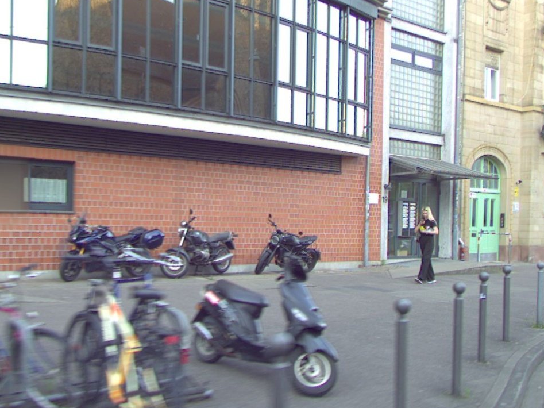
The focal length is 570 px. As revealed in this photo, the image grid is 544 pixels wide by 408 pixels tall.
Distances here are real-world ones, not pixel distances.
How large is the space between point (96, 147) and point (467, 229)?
13517 millimetres

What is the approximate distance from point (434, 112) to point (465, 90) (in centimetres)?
141

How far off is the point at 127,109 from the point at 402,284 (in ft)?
22.2

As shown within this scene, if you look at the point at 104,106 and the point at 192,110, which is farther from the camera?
the point at 192,110

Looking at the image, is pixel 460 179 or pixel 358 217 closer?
pixel 358 217

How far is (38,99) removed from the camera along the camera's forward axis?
9990 mm

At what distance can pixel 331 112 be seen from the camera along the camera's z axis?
1858 cm

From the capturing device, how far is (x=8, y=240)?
1027 cm

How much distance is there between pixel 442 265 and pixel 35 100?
38.5 feet

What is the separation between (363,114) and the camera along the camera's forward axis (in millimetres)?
16679

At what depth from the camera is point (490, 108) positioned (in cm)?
2128

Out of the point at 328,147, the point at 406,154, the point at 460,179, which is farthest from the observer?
the point at 460,179

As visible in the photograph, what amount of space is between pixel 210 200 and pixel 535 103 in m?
14.4

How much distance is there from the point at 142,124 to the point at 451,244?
12091 millimetres

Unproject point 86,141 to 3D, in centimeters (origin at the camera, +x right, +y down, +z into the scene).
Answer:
(-384, -125, 1143)

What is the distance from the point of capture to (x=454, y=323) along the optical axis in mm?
8636

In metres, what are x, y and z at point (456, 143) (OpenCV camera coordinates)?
(5.87, -1.85, 19.96)

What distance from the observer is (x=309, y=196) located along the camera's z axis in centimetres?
1561

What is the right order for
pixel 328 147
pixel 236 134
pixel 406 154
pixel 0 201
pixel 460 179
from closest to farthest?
pixel 0 201 < pixel 236 134 < pixel 328 147 < pixel 406 154 < pixel 460 179

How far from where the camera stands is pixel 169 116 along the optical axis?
1161 cm

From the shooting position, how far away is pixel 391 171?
58.6ft

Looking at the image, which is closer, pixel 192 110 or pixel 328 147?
pixel 192 110

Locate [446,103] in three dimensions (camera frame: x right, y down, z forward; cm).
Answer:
(557, -314, 2010)
